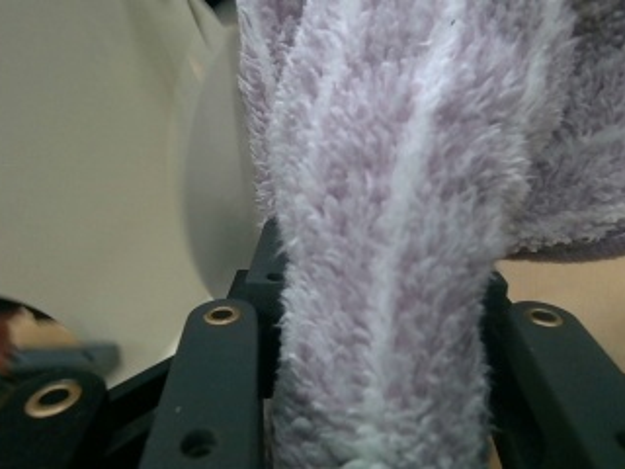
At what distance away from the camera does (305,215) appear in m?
0.07

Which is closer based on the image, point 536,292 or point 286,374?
point 286,374

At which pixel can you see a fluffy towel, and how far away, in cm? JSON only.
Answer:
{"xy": [397, 243], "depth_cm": 6.4}

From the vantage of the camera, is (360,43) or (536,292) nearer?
(360,43)

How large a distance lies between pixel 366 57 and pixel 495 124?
0.02 metres

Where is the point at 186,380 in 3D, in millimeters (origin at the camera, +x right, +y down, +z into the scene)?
(-17, 19, 57)

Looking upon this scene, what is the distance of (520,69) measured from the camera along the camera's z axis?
67 millimetres

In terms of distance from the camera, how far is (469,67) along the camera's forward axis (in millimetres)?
65

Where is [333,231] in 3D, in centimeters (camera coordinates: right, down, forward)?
(0.3, 0.0, 6.8)

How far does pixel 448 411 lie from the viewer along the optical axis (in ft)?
0.20

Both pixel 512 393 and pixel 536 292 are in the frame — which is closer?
pixel 512 393

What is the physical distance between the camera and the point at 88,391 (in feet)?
0.19

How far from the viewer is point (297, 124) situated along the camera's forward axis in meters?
0.07

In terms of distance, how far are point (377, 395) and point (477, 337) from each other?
2.1 centimetres

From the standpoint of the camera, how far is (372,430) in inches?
2.36

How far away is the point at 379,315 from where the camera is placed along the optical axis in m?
0.06

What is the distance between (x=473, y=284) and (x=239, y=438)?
0.04 meters
